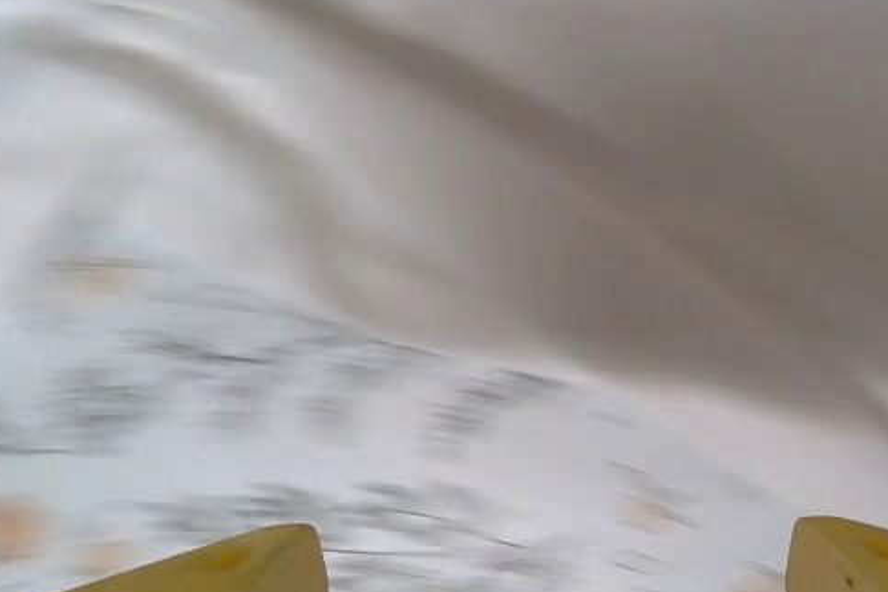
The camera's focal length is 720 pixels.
* **Euclidean distance to the white t-shirt @ 689,119 from fingertips:** 12.1 cm
